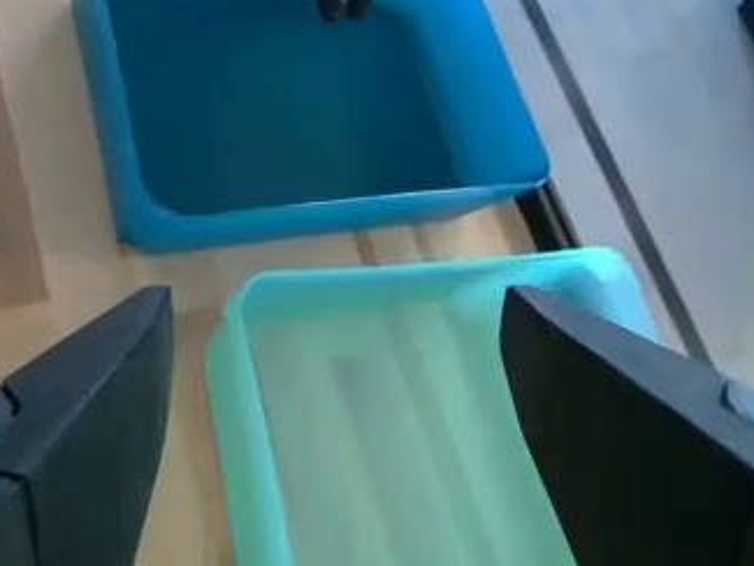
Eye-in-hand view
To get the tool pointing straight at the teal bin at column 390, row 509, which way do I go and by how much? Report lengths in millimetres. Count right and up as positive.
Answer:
[46, -235]
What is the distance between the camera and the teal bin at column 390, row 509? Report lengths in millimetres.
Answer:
386
